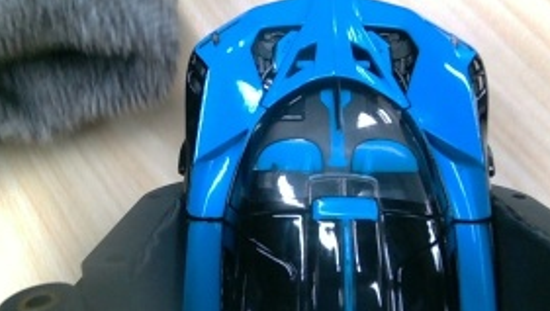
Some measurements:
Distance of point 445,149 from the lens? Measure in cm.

7.8

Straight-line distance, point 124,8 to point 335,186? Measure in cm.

8.3

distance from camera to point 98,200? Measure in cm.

13.1

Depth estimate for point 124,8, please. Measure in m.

0.120

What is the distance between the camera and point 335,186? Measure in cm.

7.4

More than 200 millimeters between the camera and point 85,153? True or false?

False.

